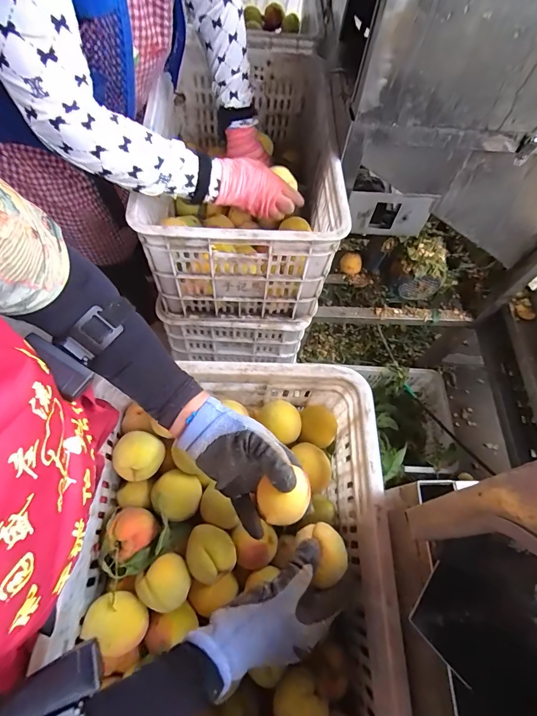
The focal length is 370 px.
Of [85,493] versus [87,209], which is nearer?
[85,493]

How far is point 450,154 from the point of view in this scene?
0.68 metres

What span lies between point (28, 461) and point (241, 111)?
30.05 inches

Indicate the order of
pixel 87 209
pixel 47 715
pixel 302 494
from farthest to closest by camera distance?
pixel 87 209
pixel 302 494
pixel 47 715

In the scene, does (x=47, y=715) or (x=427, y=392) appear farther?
(x=427, y=392)

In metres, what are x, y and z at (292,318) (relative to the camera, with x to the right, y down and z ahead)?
(0.053, -0.089, 0.832)

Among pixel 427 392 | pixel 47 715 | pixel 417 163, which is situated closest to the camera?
pixel 47 715

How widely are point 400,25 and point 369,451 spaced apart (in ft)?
1.83

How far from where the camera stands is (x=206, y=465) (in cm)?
39.3

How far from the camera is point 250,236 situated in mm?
583

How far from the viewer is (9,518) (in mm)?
216

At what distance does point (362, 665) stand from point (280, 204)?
2.181 feet

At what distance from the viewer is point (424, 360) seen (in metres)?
1.61

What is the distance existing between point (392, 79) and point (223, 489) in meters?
0.62

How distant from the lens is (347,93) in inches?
25.02

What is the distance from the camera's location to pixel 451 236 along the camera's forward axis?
4.368 ft

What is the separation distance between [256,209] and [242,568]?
558 millimetres

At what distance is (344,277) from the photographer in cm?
124.3

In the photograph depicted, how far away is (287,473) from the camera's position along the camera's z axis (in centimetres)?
35.6

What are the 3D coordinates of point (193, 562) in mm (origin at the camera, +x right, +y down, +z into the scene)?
(-89, 242, 440)

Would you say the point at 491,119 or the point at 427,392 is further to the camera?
the point at 427,392

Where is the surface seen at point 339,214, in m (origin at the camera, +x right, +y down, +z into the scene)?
(0.121, -0.245, 0.633)

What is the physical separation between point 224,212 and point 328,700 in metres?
0.86
